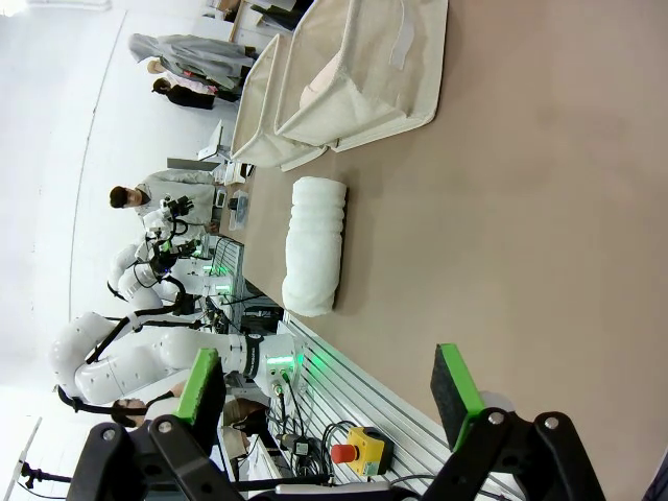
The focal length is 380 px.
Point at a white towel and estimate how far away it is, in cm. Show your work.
Position in the image: (313, 244)
Edge pixels: (308, 317), (319, 177)
Size in pixels = sqrt((319 - 308)^2 + (317 - 177)^2) = 140 px
Real size: about 21.2 cm
Distance = focal length * real size / size in pixels = 380 * 21.2 / 140 = 57.5 cm
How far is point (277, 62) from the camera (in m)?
0.616
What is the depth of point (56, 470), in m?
2.313
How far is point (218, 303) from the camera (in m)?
2.190
